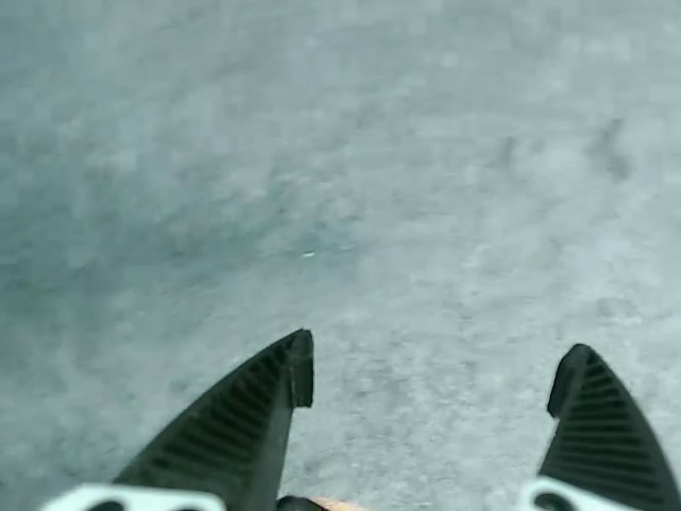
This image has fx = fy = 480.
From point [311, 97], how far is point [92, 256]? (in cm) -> 9.9cm.
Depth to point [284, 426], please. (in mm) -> 107mm.
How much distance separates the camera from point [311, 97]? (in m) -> 0.170m.
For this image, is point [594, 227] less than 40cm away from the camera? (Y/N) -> Y.
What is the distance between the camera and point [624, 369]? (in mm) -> 200mm.
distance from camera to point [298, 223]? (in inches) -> 7.1in.
